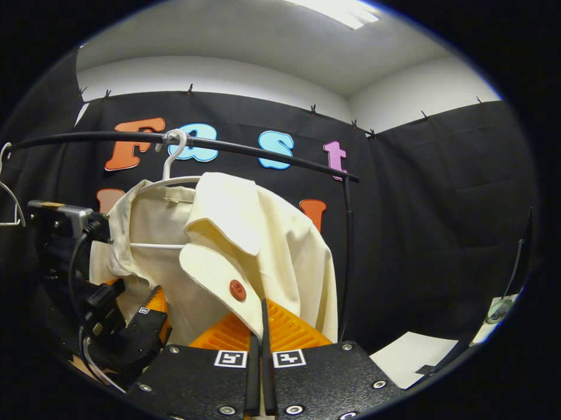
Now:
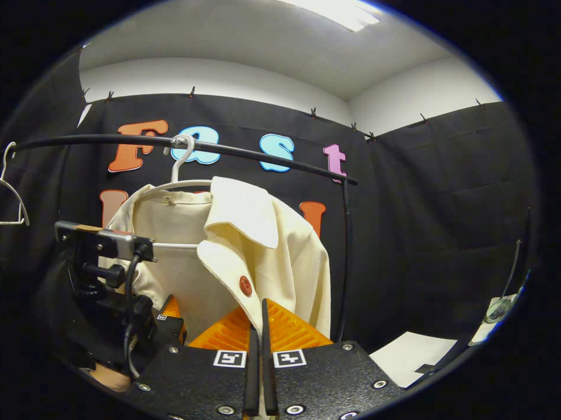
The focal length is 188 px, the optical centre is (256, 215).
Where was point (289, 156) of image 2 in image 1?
[289, 153]
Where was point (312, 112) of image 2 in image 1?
[311, 109]
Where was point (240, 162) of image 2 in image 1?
[239, 160]
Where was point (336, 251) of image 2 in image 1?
[338, 251]
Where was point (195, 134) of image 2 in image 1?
[193, 131]
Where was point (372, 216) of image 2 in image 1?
[373, 214]
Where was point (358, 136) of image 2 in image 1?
[358, 134]
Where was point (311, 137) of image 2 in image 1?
[311, 134]
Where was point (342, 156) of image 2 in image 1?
[343, 154]
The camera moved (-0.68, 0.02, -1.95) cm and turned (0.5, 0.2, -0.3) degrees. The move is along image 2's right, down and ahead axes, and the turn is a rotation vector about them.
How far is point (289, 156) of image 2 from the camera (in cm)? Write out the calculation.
Same point in image 1: (289, 153)
Lens distortion: too large to triangulate
Depth by eye ≈ 98.5 cm
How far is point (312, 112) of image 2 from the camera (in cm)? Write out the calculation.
Same point in image 1: (311, 109)
Lens distortion: too large to triangulate
Depth by eye ≈ 115.7 cm
